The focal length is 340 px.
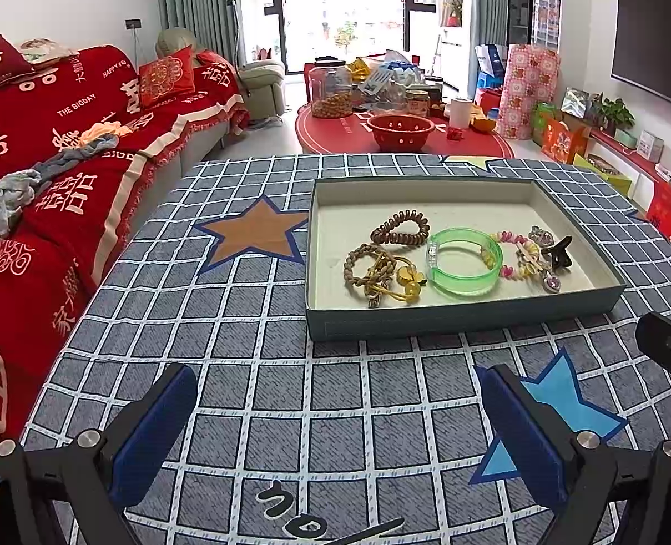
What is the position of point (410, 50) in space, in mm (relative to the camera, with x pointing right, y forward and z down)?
(1044, 3959, -3086)

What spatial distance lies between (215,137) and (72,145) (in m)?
0.893

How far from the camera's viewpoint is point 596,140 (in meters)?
1.643

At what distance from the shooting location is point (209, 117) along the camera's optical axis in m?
1.622

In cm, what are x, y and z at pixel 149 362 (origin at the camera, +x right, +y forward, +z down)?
(-15.0, 24.1, 7.3)

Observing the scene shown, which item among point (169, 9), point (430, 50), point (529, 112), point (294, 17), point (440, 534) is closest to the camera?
point (440, 534)

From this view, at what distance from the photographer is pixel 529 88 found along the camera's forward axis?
2006mm

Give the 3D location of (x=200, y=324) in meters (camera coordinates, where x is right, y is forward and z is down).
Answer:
(-0.113, 0.271, 0.044)

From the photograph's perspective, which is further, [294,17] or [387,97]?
[294,17]

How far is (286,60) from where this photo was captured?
4.026 m

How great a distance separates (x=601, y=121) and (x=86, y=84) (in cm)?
326.2

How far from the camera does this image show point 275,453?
18.8cm

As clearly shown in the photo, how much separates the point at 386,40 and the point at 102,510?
197.93 inches

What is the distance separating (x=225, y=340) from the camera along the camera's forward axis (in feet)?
0.845

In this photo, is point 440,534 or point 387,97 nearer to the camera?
point 440,534

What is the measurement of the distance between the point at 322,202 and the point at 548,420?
0.361 meters

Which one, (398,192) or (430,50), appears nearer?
(398,192)

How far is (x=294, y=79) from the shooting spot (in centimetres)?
404.6

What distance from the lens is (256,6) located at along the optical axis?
316.0 cm

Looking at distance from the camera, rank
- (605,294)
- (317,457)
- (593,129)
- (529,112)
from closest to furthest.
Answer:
(317,457) < (605,294) < (593,129) < (529,112)

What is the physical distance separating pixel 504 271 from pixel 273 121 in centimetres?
274.2

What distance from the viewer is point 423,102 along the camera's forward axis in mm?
1096

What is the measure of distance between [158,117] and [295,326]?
1556 millimetres
